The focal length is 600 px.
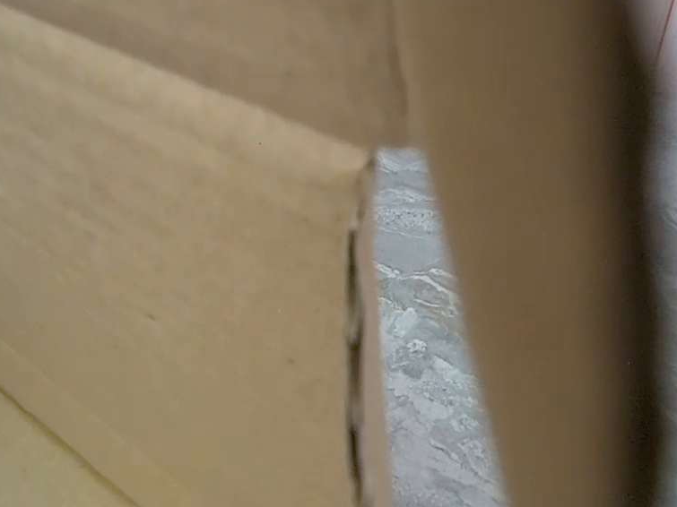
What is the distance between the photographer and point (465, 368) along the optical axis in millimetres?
279

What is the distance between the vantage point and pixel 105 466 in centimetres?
24.1

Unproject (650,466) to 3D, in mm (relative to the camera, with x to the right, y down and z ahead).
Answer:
(130, 83, 237)

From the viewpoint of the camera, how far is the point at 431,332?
295 millimetres

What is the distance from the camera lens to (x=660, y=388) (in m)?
0.26

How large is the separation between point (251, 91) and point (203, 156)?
13mm

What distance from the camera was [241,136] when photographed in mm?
63

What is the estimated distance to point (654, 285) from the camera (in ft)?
0.96

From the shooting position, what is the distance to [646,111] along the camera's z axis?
1.236 ft

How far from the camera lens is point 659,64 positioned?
385 millimetres

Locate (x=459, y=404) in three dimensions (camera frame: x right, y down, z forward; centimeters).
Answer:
(5.5, 6.5, 26.8)

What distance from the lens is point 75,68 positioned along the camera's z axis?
7.4 centimetres

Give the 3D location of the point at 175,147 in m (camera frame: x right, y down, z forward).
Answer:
(-0.018, -0.011, 0.071)
